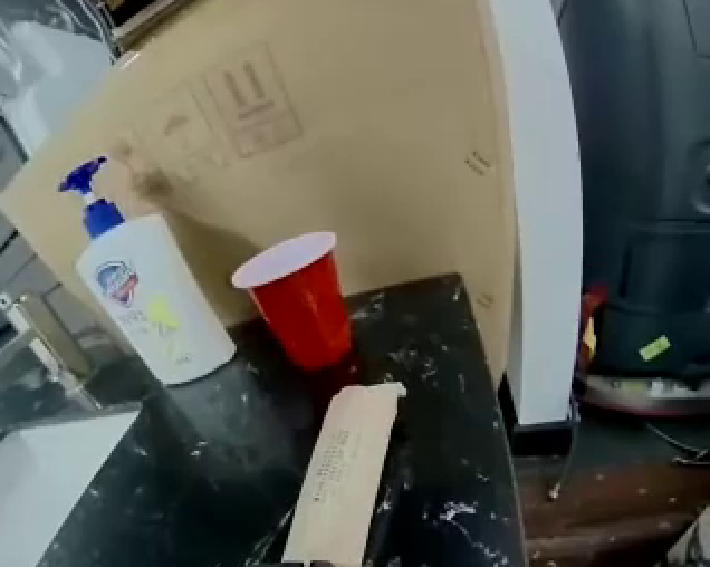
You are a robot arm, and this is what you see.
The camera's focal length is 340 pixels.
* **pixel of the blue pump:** <141, 289>
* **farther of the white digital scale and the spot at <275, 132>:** Can't see any white digital scale.
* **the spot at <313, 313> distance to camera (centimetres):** 21
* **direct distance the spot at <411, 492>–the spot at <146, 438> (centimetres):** 21
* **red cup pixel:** <300, 298>
